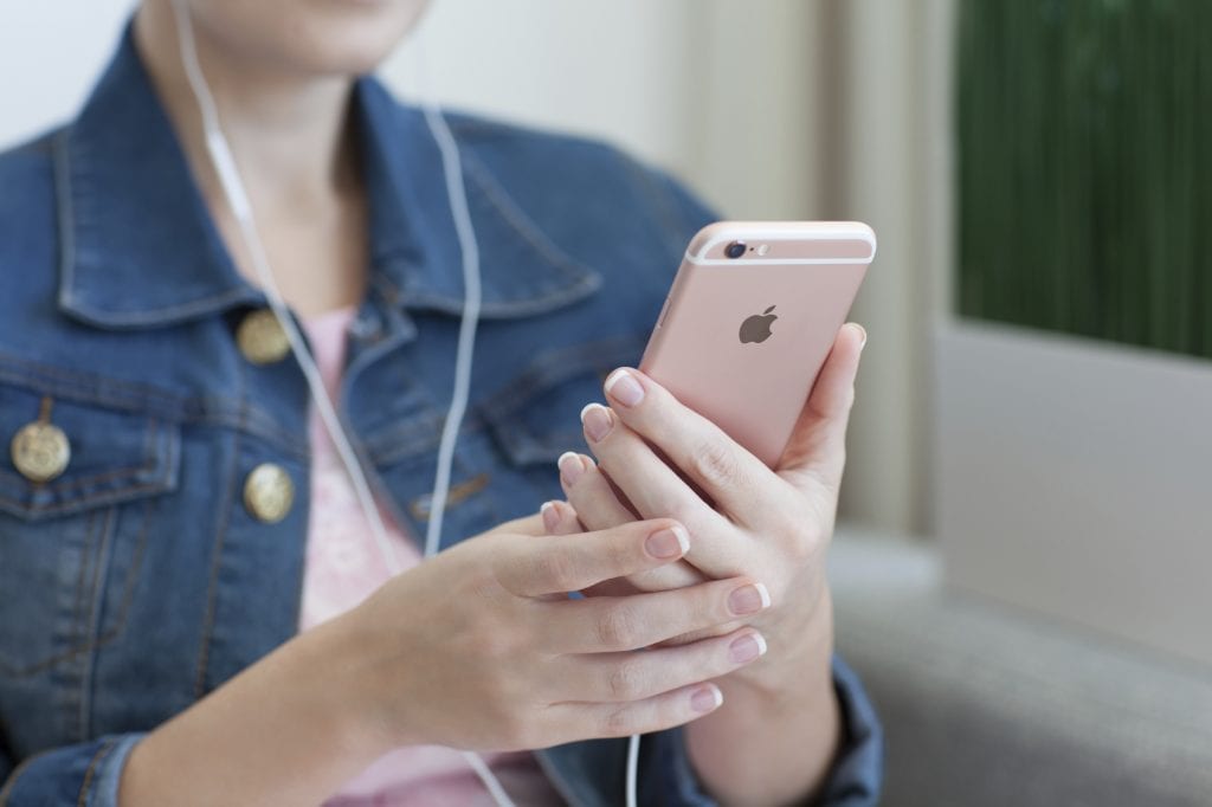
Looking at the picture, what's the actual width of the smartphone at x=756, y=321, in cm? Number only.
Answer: 6.1
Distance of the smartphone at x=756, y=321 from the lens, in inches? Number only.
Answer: 32.4
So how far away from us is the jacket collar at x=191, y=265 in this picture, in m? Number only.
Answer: 1.087
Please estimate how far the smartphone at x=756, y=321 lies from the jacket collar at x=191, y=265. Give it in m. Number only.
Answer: 0.367
